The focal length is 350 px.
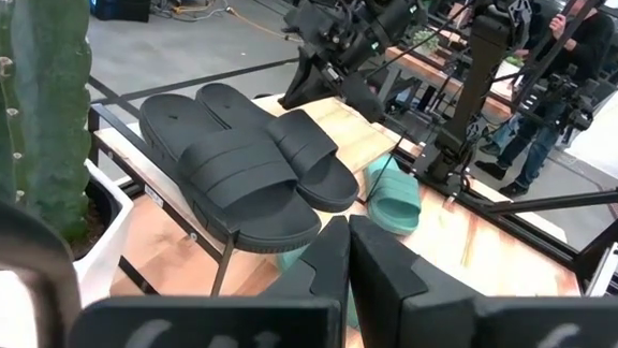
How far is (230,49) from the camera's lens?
3.366 metres

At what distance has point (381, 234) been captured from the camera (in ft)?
0.284

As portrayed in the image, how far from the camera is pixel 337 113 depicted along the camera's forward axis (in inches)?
24.03

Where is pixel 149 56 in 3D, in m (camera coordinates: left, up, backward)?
(1.237, 0.913, -2.709)

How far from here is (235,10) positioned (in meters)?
4.356

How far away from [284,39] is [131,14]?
67.72 inches

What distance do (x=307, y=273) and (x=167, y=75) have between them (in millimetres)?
2820

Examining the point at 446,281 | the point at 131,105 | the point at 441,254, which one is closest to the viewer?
the point at 446,281

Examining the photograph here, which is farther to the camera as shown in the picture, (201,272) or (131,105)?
(131,105)

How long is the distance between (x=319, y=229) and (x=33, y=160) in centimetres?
21.9

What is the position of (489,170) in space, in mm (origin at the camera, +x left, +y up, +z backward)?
(-1643, 34, -3096)

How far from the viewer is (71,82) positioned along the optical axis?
231 millimetres

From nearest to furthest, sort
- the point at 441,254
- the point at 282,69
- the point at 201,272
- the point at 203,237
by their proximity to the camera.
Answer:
the point at 203,237 → the point at 201,272 → the point at 441,254 → the point at 282,69

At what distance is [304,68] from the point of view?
0.447 meters

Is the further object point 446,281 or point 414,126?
point 414,126

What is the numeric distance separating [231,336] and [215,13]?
460.4 cm

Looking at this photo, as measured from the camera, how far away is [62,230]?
0.930ft

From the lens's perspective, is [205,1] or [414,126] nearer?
[414,126]

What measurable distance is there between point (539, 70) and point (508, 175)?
1253mm

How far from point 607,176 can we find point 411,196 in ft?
14.005

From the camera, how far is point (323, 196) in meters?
0.366

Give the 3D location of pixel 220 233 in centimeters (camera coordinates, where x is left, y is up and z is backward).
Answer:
(7.3, -4.9, -29.0)

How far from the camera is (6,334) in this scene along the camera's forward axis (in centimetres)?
27.7
